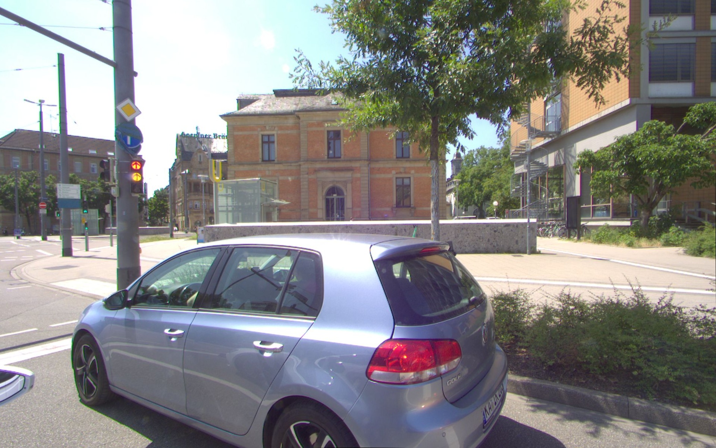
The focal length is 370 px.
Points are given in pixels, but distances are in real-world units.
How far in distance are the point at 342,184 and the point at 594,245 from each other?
1989 centimetres

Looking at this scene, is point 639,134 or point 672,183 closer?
point 672,183

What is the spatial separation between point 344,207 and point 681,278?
2597cm

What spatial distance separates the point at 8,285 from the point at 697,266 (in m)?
20.2

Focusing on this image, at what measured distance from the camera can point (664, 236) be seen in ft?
55.3

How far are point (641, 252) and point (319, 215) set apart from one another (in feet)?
76.6

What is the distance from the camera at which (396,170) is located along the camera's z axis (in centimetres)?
3315

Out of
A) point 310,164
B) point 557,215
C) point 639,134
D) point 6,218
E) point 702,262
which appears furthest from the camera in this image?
point 6,218

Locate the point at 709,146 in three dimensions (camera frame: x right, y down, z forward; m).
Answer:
(15.34, -3.51, 15.98)

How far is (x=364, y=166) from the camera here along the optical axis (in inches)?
1278

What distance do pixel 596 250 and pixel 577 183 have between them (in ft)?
39.4

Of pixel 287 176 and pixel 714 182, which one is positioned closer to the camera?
pixel 714 182

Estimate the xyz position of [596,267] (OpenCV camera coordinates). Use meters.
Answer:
(6.90, 1.01, 10.64)

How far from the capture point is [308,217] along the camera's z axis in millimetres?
32820

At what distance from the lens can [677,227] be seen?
62.5 feet

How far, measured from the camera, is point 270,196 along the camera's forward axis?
1018 inches

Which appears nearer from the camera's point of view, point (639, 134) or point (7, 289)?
point (7, 289)

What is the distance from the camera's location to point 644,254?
14.4m

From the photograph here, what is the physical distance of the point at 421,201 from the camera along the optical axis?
33.1 m

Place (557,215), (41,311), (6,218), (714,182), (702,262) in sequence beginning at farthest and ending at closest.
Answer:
(6,218)
(557,215)
(714,182)
(702,262)
(41,311)

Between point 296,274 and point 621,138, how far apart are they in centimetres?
2198

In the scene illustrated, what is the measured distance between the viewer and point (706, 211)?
1916cm

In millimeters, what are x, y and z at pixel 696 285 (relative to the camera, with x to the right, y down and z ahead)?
(7168, 1111, 7753)
